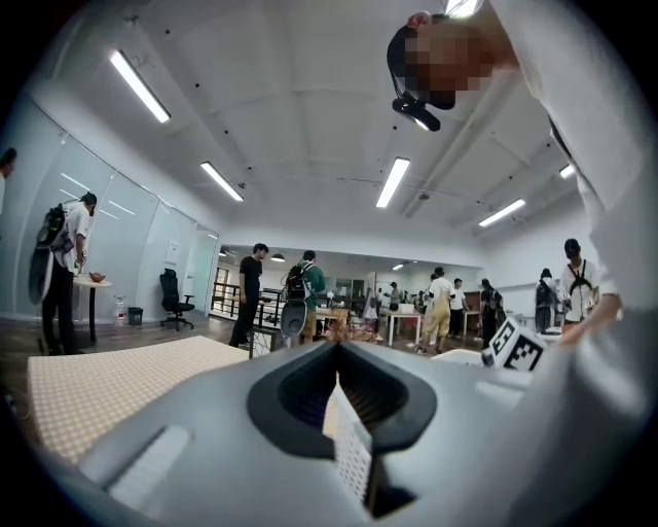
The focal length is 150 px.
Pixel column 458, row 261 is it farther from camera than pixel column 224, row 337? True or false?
true
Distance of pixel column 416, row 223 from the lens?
13.0 feet
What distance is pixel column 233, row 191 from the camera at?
8.6 feet
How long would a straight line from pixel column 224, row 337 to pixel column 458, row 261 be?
19.6 feet
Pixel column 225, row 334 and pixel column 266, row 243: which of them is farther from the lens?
pixel column 266, row 243
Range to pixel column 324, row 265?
16.7 feet
